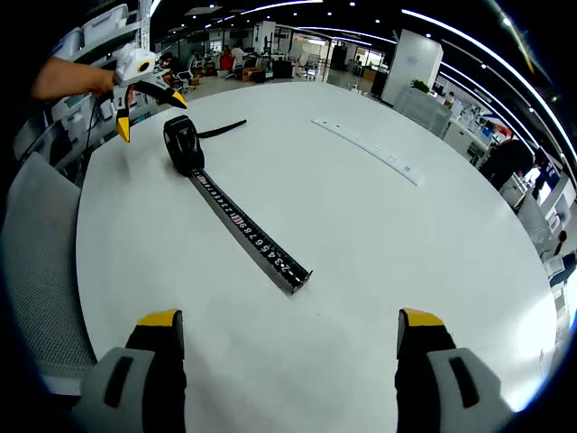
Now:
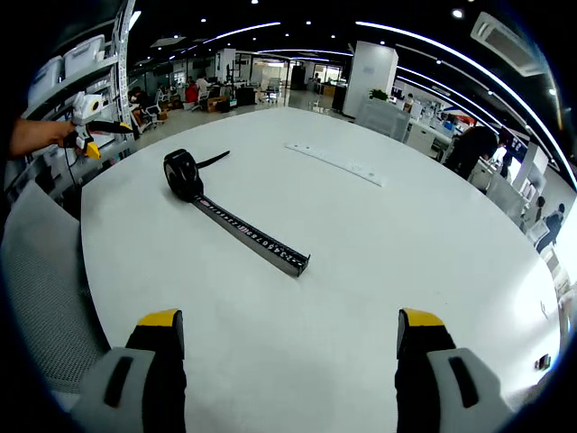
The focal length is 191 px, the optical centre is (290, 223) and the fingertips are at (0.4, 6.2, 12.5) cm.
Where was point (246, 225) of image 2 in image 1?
[242, 215]
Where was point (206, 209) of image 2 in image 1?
[201, 187]
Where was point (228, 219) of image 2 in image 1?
[222, 203]
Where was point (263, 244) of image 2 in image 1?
[257, 243]
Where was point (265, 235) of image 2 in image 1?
[262, 232]
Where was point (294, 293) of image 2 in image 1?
[292, 303]
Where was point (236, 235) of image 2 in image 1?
[227, 225]
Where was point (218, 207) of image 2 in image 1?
[215, 187]
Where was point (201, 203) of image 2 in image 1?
[198, 179]
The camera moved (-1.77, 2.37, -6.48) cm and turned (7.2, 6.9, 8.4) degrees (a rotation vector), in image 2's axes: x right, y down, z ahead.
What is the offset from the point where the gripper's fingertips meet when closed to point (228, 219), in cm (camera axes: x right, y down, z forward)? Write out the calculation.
Same point in image 1: (222, 203)
Lens distortion: small
Without the rotation = (222, 203) rotated by (-7.2, -6.9, -8.4) degrees = (194, 239)
Disparity in x = 194 - 228 = -34 px
Pixels from centre = 194 - 290 = -96 px
Depth = (focal length * move right - pixels from centre * move ahead) / disparity = (191 * (-1.77) - (-96) * (-6.48)) / (-34) = (-338.07 - 622.08) / (-34) = -960.15 / (-34) = 28.2 cm
Right of the camera: about -9.6 cm
Down from the camera: about -0.6 cm
Offset = (right, down, depth) - fingertips = (-9.6, -0.6, 28.2) - (0.4, 6.2, 12.5) = (-10.0, -6.8, 15.7) cm
If I closed now, would that point be between the fingertips? no
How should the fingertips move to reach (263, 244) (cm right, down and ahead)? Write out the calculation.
Same point in image 1: (257, 243)
Lens distortion: small
Without the rotation = (257, 243) rotated by (-7.2, -6.9, -8.4) degrees = (237, 275)
Disparity in y = 275 - 244 = 31 px
Pixels from centre = 275 - 223 = 52 px
Depth = (focal length * move down - pixels from centre * move ahead) / disparity = (191 * 2.37 - 52 * (-6.48)) / 31 = (452.67 - (-336.96)) / 31 = 789.63 / 31 = 25.5 cm
Right of the camera = (x - centre x) * depth / focal length = (263 - 290) * 25.5 / 191 = -3.6 cm
Down from the camera = (y - centre y) * depth / focal length = (244 - 223) * 25.5 / 191 = 2.8 cm
Offset = (right, down, depth) - fingertips = (-3.6, 2.8, 25.5) - (0.4, 6.2, 12.5) = (-4.0, -3.4, 13.0) cm
If I closed now, would that point be between the fingertips? no
